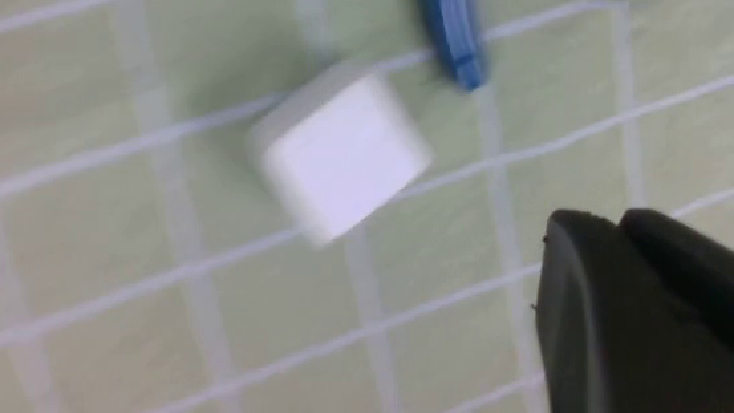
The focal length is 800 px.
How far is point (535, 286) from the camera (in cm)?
26.8
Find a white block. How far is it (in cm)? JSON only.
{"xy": [341, 152], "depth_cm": 20.7}
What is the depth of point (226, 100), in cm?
22.6
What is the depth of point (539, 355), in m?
0.274
